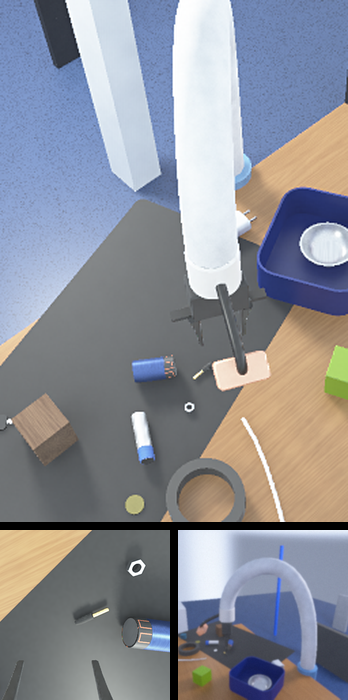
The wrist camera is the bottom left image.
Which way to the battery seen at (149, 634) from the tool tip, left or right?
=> right
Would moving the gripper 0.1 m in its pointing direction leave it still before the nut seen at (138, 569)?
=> no
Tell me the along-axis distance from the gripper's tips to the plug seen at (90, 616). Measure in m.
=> approx. 0.049 m
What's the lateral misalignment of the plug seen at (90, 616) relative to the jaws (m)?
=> 0.034 m right
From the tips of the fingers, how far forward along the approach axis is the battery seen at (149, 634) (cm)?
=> approx. 2.6 cm
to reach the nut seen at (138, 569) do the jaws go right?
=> yes
